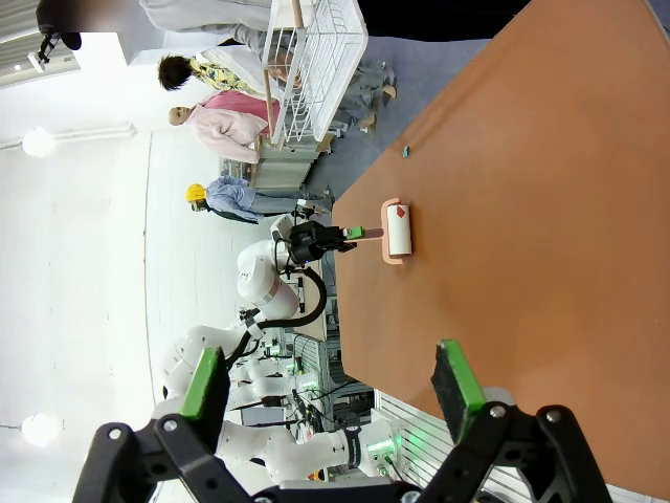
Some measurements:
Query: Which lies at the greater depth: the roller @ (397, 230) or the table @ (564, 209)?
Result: The roller
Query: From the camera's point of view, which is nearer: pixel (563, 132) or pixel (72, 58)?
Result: Pixel (563, 132)
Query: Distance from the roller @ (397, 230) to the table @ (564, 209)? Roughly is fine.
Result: 41 centimeters
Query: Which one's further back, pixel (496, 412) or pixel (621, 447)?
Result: Pixel (621, 447)
